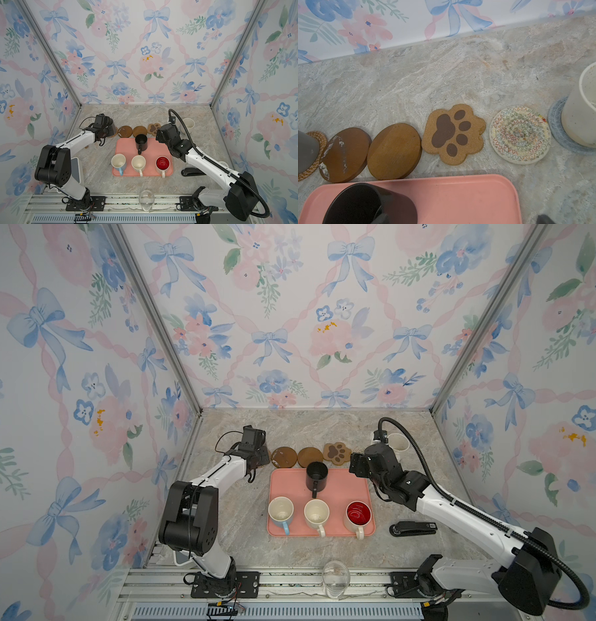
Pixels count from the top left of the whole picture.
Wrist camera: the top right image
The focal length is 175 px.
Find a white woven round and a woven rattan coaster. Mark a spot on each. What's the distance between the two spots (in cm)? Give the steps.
White woven round: pixel (520, 133), depth ≈ 30.7 cm
Woven rattan coaster: pixel (323, 141), depth ≈ 38.3 cm
Offset across the image ≈ 40.7 cm
Depth offset = 38.3 − 30.7 = 7.6 cm
Total distance = √(offset across the image² + depth offset²) = √(40.7² + 7.6²) = 41.4 cm
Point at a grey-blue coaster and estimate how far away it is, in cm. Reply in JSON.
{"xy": [557, 119], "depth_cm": 30.6}
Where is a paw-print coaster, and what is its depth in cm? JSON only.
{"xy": [453, 133], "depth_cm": 33.2}
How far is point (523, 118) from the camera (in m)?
0.318
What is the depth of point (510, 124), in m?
0.318
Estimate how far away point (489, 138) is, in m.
0.321
